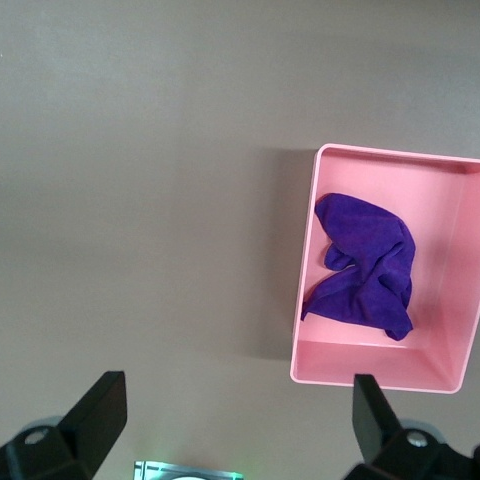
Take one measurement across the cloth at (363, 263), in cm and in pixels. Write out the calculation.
Real span ≈ 18.5 cm
Endpoints: (356, 323), (371, 204)
Apparent span = √((371 - 356)² + (323 - 204)²) = 120 px
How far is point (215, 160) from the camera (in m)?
0.55
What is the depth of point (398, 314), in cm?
56.7
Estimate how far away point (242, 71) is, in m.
0.52
